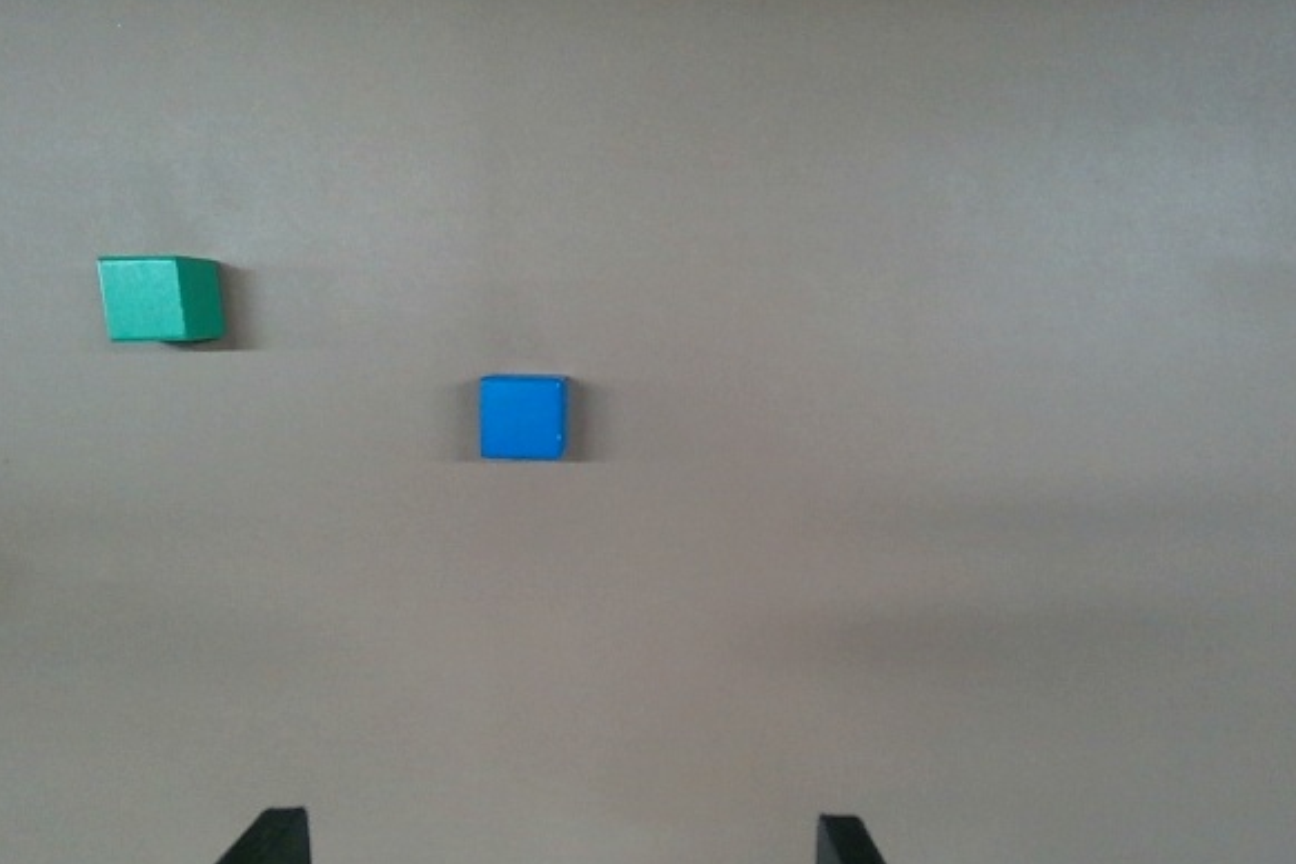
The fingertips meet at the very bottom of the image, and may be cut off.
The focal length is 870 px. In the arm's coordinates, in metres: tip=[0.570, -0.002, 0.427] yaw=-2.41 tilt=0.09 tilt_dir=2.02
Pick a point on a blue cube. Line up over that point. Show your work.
Blue cube: at (522, 417)
Going straight down, the gripper lands at: (622, 481)
Offset right in the image ≈ -0.061 m
Offset up in the image ≈ 0.048 m
Image right, in the arm's axes = (cos(yaw), sin(yaw)) = (cos(-2.41), sin(-2.41)) = (-0.744, -0.668)
Image up, in the arm's axes = (-sin(yaw), cos(yaw)) = (0.668, -0.744)
Move = offset right × image right + offset up × image up = -0.061 × (-0.744, -0.668) + 0.048 × (0.668, -0.744) = (0.077, 0.005) m
Target = tip + move = (0.570, -0.002) + (0.077, 0.005) = (0.647, 0.003) m
Length of the move = √(0.077² + 0.005²) = 0.077 m
Lined up before the move (within 0.02 m)? 0.077 ≥ 0.02, so no
